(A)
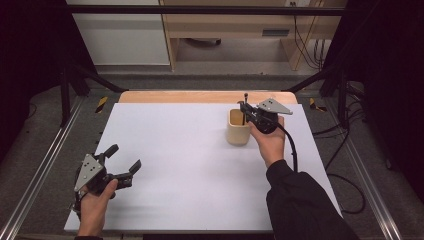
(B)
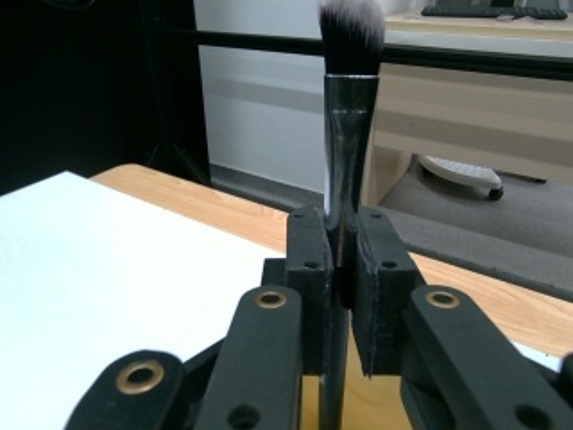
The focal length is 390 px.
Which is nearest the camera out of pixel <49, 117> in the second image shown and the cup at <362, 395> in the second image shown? the cup at <362, 395> in the second image shown
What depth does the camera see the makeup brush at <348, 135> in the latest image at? about 0.081 metres
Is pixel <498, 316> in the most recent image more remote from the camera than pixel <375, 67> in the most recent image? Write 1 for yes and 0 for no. 1
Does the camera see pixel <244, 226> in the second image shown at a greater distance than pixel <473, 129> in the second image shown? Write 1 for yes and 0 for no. 0
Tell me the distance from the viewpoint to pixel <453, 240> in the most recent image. about 1.449 metres
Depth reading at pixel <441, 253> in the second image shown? about 1.389 metres
